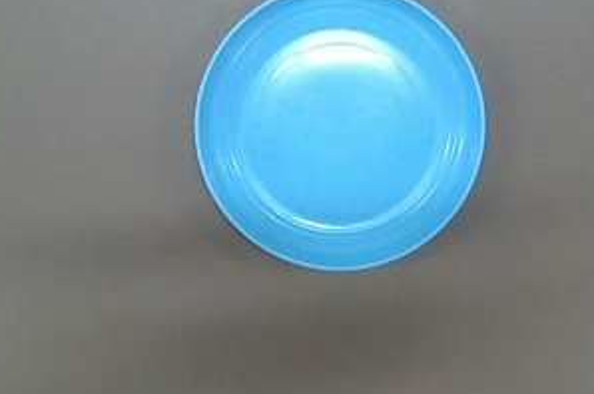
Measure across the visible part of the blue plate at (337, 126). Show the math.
True size ≈ 19.9 cm
Edge pixels: (194, 126), (485, 126)
Size in pixels = 485 - 194 = 291 px
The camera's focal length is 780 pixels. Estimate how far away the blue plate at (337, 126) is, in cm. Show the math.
Depth = focal length × true size / size in pixels = 780 × 19.9 / 291 = 53.3 cm
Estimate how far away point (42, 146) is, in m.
0.545
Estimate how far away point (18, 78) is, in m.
0.537
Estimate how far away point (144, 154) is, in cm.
54.8
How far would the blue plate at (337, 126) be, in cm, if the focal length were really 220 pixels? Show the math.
Depth = focal length × true size / size in pixels = 220 × 19.9 / 291 = 15.0 cm
